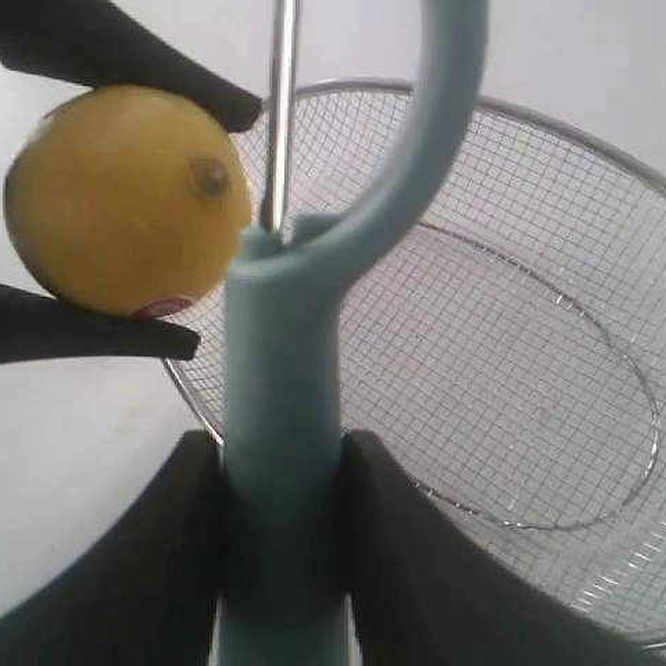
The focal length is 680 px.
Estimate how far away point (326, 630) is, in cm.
10.3
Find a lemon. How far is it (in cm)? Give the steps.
Position in the image: (129, 201)
Edges: (78, 304), (176, 95)
Size in the image = sqrt((176 - 78)**2 + (304 - 95)**2) = 231 px
True size ~ 5.1 cm
Distance = focal length * true size / size in the image = 680 * 5.1 / 231 = 15.0 cm
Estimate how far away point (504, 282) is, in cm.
36.3
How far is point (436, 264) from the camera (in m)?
0.376
